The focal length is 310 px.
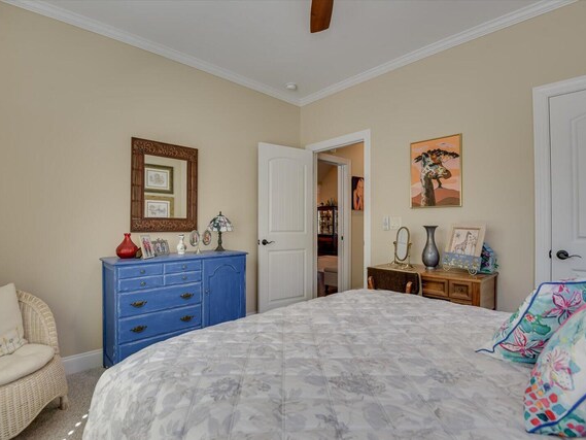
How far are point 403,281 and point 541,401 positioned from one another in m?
1.94

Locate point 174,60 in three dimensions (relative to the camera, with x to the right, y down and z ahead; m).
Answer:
(-1.16, -1.56, 2.98)

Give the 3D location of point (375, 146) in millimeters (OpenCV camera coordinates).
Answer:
(881, -787, 3384)

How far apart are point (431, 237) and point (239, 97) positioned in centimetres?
252

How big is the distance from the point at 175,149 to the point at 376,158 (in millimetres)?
2069

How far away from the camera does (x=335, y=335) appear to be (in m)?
1.24

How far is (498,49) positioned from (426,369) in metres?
2.76

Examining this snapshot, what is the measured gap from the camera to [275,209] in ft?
12.0

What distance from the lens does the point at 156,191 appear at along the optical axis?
9.26ft

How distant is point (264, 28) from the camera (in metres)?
2.60

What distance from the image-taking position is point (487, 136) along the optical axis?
104 inches

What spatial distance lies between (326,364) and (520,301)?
2221 millimetres

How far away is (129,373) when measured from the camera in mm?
942

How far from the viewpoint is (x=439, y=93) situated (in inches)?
116

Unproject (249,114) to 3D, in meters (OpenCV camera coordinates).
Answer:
(-0.52, -1.24, 3.64)

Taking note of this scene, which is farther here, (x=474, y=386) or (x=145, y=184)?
(x=145, y=184)

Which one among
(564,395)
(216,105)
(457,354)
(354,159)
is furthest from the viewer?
(354,159)

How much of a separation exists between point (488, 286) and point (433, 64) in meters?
2.05

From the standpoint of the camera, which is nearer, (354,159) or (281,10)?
(281,10)

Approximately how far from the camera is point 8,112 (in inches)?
83.4

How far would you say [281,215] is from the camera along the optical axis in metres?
3.71

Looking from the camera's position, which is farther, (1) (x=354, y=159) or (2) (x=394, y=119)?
(1) (x=354, y=159)

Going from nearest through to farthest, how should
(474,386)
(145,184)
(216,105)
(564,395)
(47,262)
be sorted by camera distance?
(564,395)
(474,386)
(47,262)
(145,184)
(216,105)
